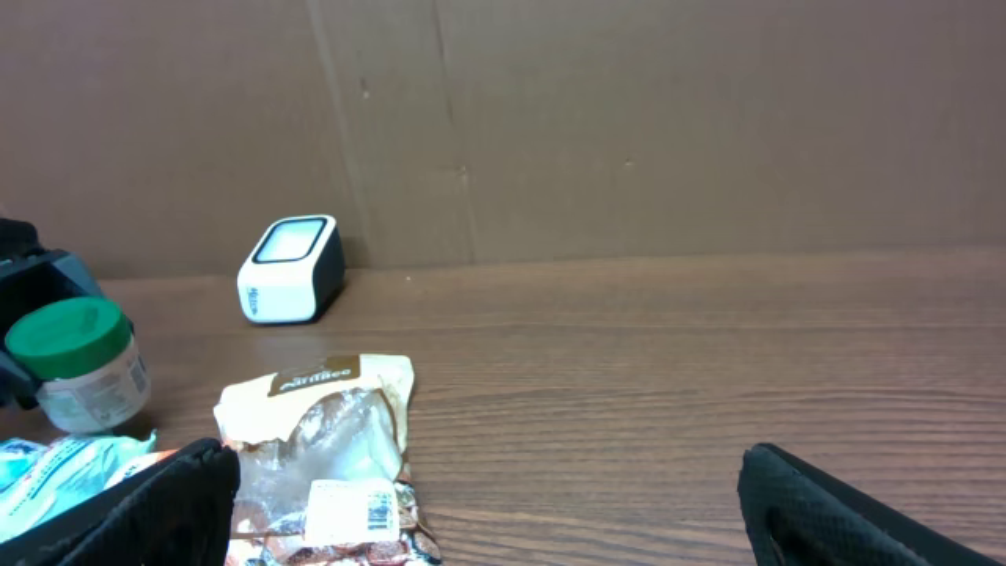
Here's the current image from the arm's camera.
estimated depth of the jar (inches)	13.9
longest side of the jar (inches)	4.0
